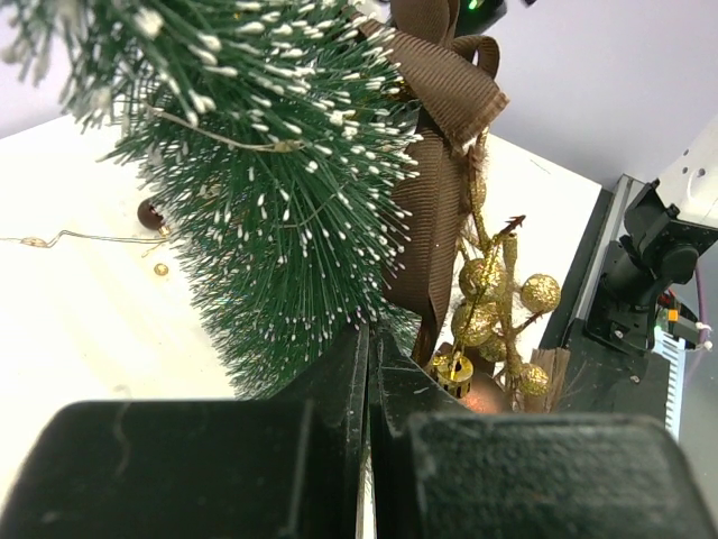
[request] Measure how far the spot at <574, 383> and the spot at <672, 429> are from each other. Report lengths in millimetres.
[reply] 103
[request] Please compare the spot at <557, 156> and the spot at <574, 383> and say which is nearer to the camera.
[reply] spot at <574, 383>
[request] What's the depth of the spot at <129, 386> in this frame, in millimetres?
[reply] 382
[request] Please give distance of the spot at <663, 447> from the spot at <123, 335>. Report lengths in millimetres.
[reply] 459
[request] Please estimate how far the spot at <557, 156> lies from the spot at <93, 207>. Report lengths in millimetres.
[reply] 753
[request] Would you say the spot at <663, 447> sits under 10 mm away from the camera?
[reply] no
